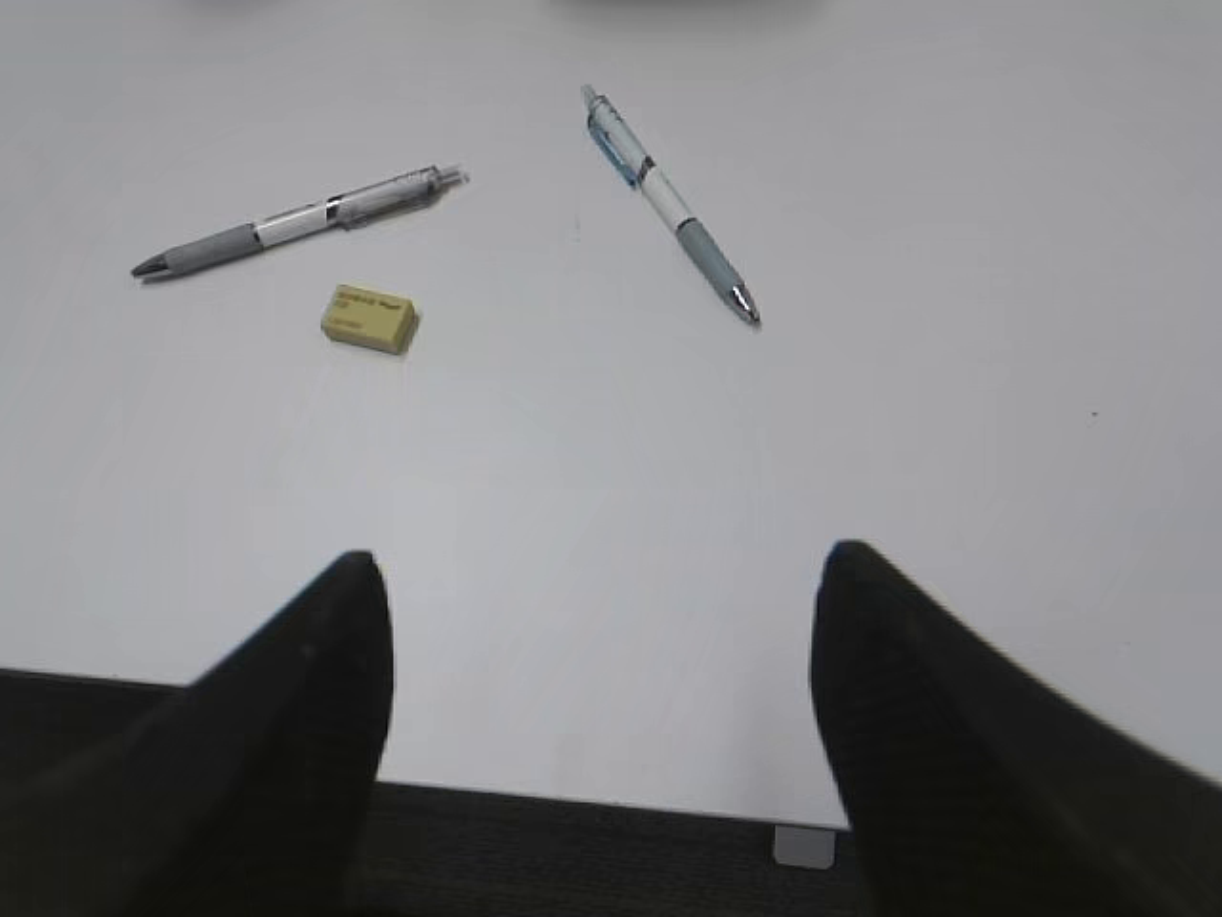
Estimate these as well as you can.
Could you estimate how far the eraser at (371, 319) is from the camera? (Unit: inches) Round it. 15 in
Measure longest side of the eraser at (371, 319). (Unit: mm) 37 mm
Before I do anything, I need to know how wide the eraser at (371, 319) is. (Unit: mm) 24 mm
